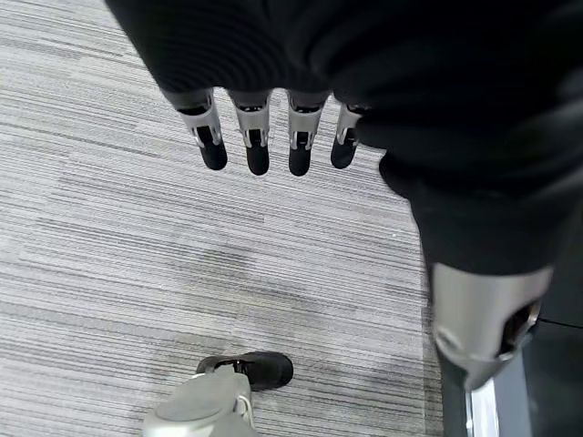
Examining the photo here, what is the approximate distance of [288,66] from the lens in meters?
0.08

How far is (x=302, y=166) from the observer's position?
18.1 cm

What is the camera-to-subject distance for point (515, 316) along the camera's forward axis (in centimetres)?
4.3

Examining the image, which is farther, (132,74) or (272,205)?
(132,74)

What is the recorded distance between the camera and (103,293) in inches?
22.83

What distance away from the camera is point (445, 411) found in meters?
0.59

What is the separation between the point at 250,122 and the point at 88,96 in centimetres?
83.8

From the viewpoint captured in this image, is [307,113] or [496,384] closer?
[307,113]

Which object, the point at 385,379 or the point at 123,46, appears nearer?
the point at 385,379

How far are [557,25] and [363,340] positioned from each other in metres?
0.67

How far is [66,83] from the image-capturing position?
2.435ft

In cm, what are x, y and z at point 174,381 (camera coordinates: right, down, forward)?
(-24.0, 28.2, 54.9)

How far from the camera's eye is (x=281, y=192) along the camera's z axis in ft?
2.40

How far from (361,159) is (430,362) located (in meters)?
0.54

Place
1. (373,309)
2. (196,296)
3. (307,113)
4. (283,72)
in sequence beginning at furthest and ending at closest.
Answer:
(373,309), (196,296), (307,113), (283,72)

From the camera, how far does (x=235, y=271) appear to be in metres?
0.64

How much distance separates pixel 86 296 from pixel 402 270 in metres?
0.70

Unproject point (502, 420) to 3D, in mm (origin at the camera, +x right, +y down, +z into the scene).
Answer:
(341, 312, 483)

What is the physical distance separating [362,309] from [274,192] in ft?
1.17

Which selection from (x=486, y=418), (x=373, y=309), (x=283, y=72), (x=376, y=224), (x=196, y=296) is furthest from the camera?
(x=376, y=224)

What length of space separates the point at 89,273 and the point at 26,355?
17.3cm

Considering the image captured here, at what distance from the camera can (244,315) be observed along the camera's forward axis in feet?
2.01

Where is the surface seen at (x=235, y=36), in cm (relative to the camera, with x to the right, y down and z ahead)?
(-1.4, -4.4, 6.4)
